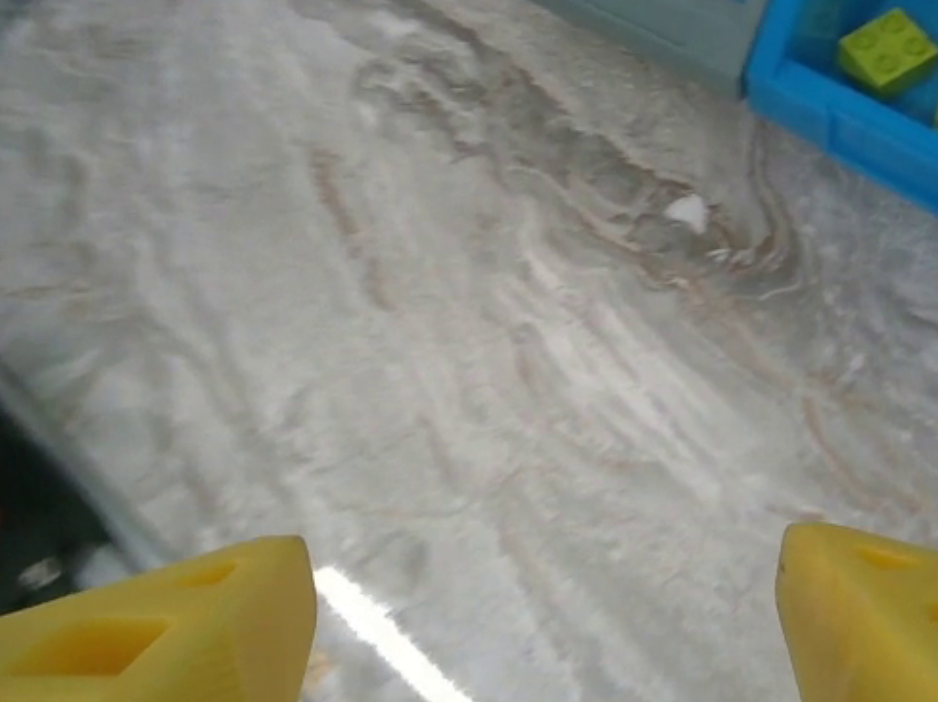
Q: If this photo were rotated 180 degrees, would the lime green brick at (x=889, y=54) end up right of centre?
A: No
Q: If the gripper's lateral error is its position minus the lime green brick at (x=889, y=54)'s, with leftward positive in the camera view, is that error positive or negative?
A: Positive
